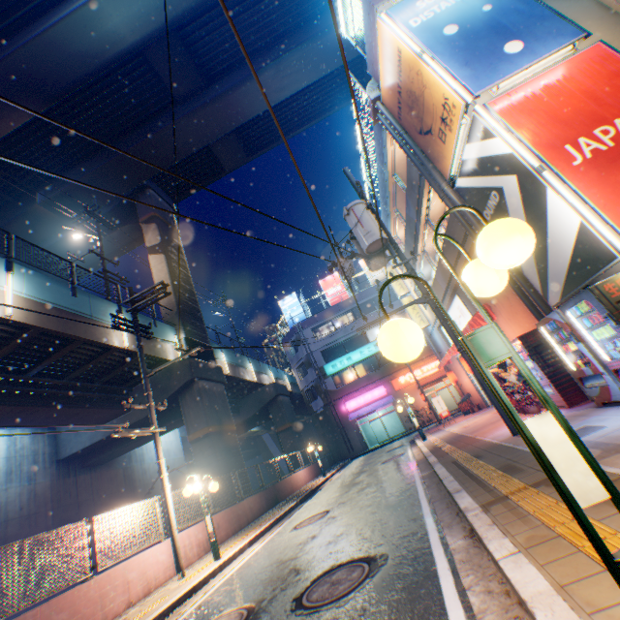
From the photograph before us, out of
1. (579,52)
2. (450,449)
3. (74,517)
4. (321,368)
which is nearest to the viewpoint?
(579,52)

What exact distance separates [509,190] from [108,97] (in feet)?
80.2

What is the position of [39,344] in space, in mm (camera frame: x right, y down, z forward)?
(-11218, 1425, 12844)

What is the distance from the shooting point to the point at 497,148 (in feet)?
22.4

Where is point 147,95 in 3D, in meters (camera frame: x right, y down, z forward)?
(-10.82, -14.31, 20.67)

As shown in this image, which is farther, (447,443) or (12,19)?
(12,19)

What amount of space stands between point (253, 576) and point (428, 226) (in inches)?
528

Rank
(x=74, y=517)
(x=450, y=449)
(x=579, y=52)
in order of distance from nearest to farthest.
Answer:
(x=579, y=52)
(x=450, y=449)
(x=74, y=517)

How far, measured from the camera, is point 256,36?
66.5ft

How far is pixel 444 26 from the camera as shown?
8.05m

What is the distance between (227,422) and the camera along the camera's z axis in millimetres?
19125

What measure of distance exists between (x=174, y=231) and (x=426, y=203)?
20.8 metres

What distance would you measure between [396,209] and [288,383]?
26484 millimetres

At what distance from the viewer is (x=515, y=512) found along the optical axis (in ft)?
11.7

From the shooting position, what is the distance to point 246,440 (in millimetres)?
61219

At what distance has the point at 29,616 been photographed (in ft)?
19.4

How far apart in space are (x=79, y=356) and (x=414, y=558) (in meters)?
16.0

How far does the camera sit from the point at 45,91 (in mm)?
17406

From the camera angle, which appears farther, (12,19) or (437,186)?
(12,19)

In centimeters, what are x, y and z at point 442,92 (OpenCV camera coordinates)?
(328, -540, 770)

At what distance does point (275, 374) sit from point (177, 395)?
17.5m

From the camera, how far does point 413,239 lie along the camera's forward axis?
631 inches

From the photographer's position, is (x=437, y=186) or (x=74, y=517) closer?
(x=437, y=186)
